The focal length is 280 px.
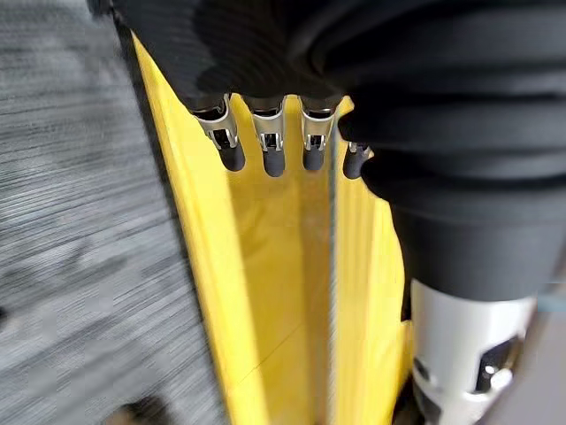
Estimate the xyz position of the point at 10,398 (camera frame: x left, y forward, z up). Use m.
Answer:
(0.543, 0.526, -0.332)

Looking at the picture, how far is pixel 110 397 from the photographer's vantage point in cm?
66.5

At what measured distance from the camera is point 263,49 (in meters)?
0.070

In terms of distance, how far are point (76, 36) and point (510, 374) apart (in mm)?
649

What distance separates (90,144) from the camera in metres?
0.505

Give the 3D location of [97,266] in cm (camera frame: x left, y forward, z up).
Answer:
(39.6, 57.5, -8.0)

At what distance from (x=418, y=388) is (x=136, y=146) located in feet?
2.038

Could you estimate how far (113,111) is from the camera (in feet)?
1.682

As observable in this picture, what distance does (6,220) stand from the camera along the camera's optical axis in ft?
1.503

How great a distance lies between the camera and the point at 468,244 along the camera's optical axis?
0.060 meters

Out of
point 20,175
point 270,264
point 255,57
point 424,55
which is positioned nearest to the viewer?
point 424,55

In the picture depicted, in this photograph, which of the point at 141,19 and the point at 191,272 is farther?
the point at 191,272

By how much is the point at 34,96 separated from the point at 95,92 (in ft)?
0.286

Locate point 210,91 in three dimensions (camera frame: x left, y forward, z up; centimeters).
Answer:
(2.6, 9.1, 4.5)

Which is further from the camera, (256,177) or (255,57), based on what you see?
(256,177)

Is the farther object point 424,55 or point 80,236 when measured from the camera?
point 80,236

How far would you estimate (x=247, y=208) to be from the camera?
1.813 ft

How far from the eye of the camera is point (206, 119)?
12.6 centimetres

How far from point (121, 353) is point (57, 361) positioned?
0.121 metres

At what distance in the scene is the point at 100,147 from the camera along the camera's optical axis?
516mm

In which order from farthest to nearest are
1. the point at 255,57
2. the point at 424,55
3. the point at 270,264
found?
the point at 270,264
the point at 255,57
the point at 424,55

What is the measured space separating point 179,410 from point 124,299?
447 mm

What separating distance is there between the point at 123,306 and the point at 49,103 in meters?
0.423
